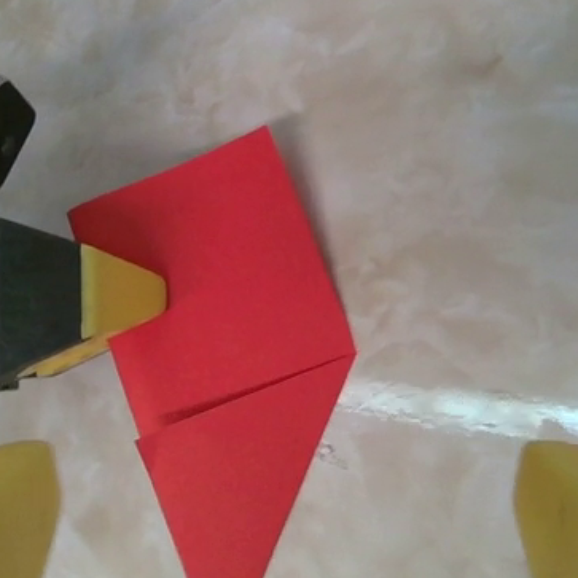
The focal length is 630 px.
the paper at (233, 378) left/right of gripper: Left
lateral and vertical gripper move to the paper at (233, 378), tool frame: 20 millimeters to the left, 80 millimeters down
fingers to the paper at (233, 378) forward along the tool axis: 122 millimeters
